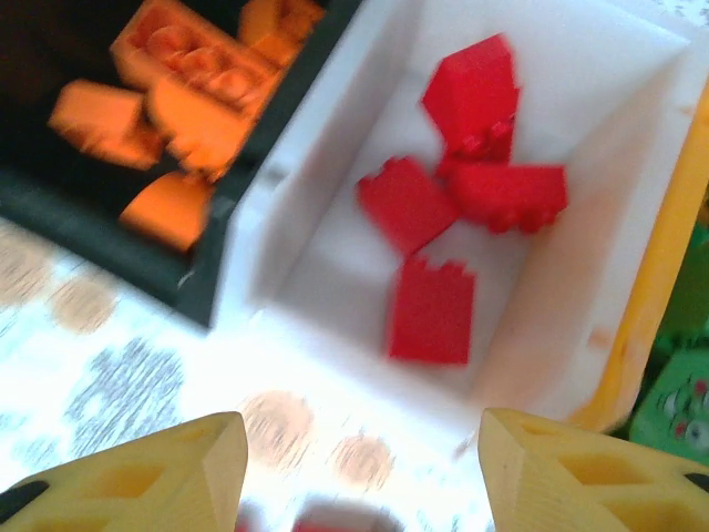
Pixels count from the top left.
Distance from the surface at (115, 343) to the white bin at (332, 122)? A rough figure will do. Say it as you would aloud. Fourteen centimetres.
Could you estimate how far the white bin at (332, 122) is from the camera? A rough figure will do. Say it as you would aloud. Fourteen centimetres.
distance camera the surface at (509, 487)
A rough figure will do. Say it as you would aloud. Eight centimetres.
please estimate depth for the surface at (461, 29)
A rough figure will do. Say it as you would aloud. Nineteen centimetres.
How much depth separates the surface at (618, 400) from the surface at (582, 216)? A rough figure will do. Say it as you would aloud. Five centimetres.
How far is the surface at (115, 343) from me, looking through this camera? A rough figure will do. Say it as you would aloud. Twenty centimetres.
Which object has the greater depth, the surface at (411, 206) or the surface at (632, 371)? The surface at (411, 206).
